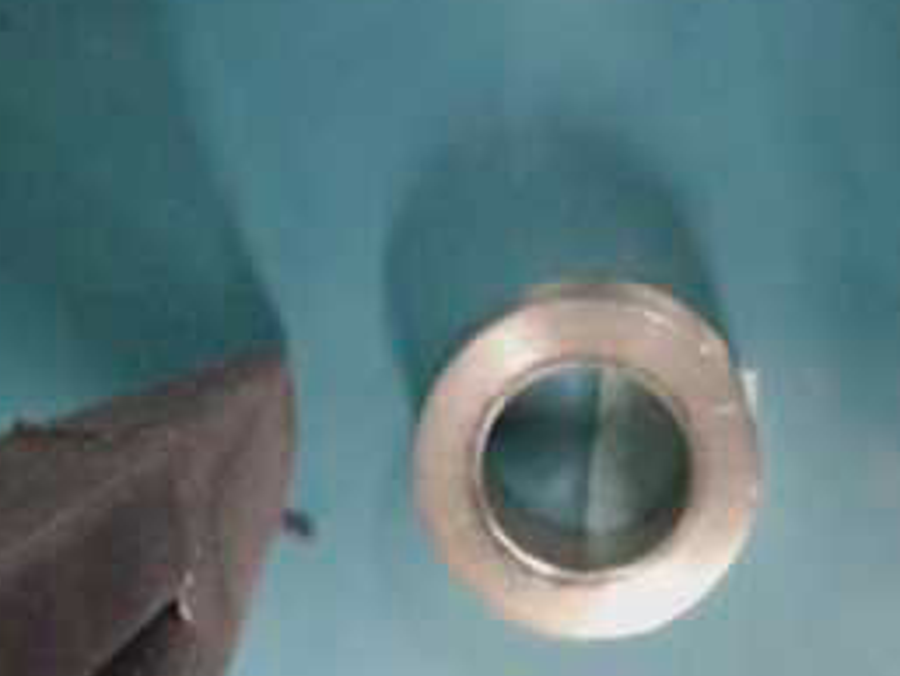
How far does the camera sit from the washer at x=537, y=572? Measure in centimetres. Roughly 13.6 centimetres.
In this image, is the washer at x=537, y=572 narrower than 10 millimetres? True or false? False.
